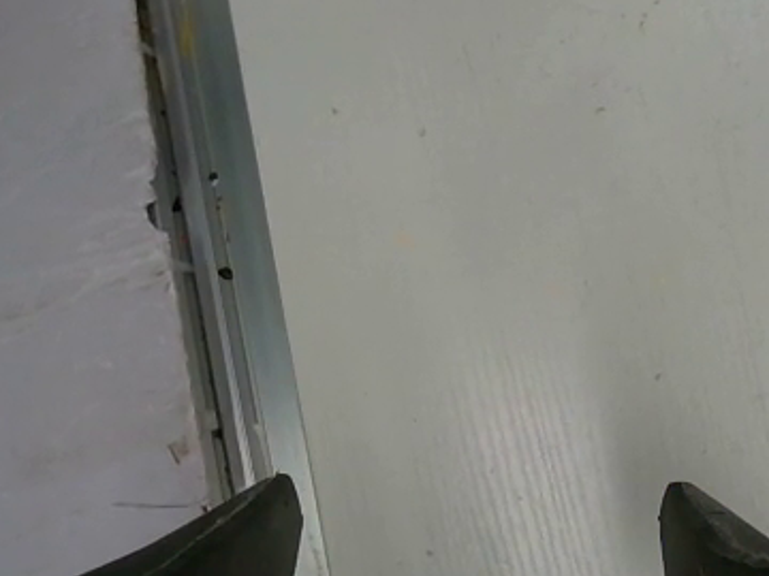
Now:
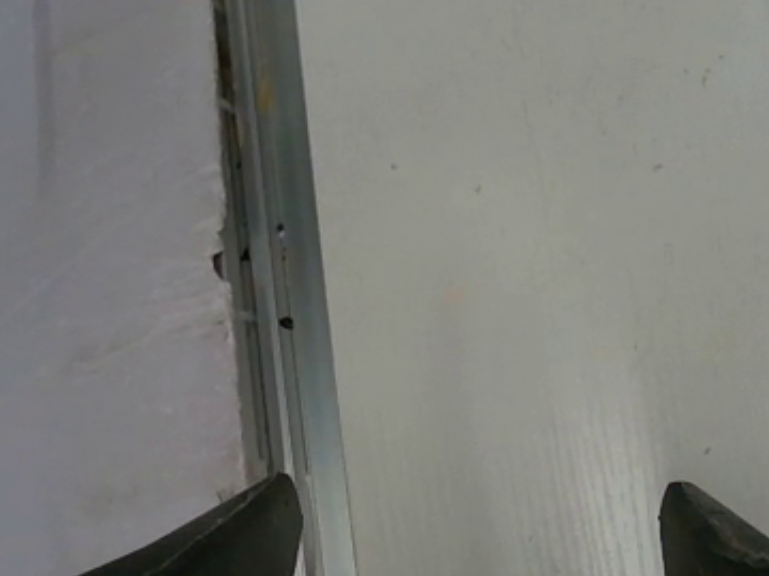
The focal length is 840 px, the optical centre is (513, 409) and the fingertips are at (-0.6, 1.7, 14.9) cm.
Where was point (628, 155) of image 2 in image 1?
[571, 98]
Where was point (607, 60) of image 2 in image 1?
[547, 5]
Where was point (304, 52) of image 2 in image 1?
out of view
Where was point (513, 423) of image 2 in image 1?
[469, 361]
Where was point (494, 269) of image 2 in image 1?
[442, 212]
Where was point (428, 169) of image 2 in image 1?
[369, 113]
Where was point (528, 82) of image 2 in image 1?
[469, 25]
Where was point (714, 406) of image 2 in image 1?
[662, 335]
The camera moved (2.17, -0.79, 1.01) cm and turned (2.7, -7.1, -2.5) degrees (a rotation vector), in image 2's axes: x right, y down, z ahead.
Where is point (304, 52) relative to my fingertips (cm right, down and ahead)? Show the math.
Same point in image 1: out of view, so can't triangulate
Depth by eye ≈ 34.0 cm
Right of the camera ≈ -8.5 cm
Down from the camera ≈ -14.6 cm
Offset = (right, down, depth) − fingertips = (-8.5, -14.6, 34.0) − (-0.6, 1.7, 14.9) = (-7.9, -16.3, 19.1) cm
Between the fingers? no
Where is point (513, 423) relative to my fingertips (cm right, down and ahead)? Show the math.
Same point in image 1: (469, 361)
Lens distortion: small
Without the rotation = (469, 361) rotated by (-2.7, 7.1, 2.5) degrees = (574, 401)
Disparity in x = 574 − 513 = 61 px
Pixels from centre = 574 − 513 = 61 px
Depth = (focal length × move right − pixels from centre × move ahead) / disparity = (840 × 2.17 − 61 × 1.01) / 61 = (1822.8 − 61.61) / 61 = 1761.19 / 61 = 28.9 cm
Right of the camera = (x − centre x) × depth / focal length = (513 − 513) × 28.9 / 840 = 0.0 cm
Down from the camera = (y − centre y) × depth / focal length = (423 − 409) × 28.9 / 840 = 0.5 cm
Offset = (right, down, depth) − fingertips = (0.0, 0.5, 28.9) − (-0.6, 1.7, 14.9) = (0.6, -1.2, 14.0) cm
Between the fingers? no
